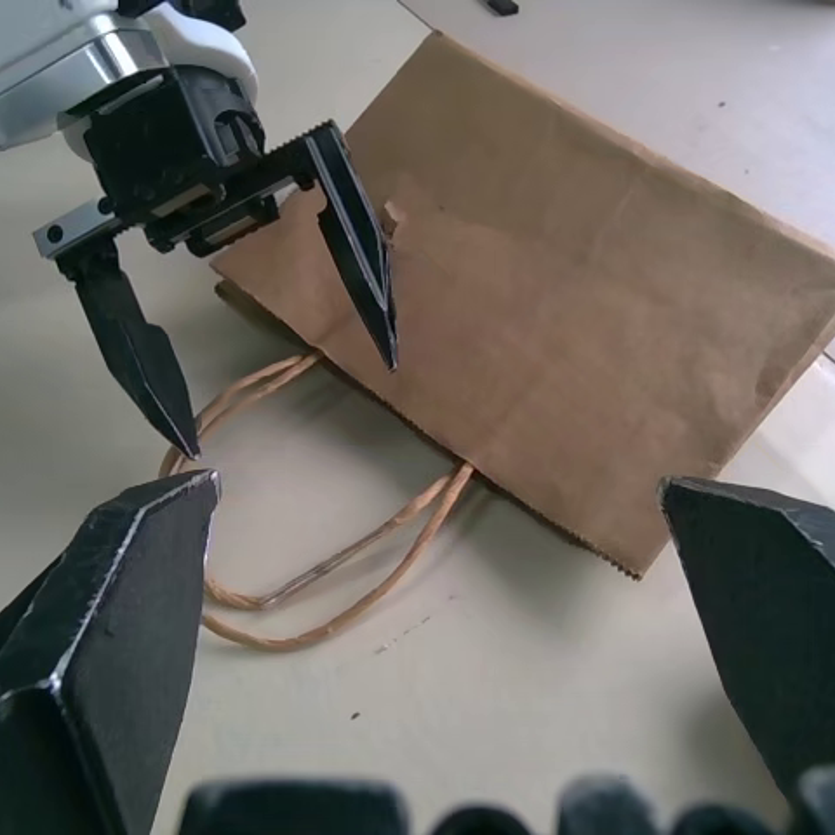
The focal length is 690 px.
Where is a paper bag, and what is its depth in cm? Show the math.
Pixel: (607, 317)
Endpoints: (425, 434), (641, 146)
Apparent size = √((641 − 425)² + (434 − 146)²) = 360 px
Actual size ≈ 13.5 cm
Depth = focal length × actual size / apparent size = 690 × 13.5 / 360 = 25.9 cm
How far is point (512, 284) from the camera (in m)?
0.254
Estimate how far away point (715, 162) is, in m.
0.331
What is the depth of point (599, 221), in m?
0.252
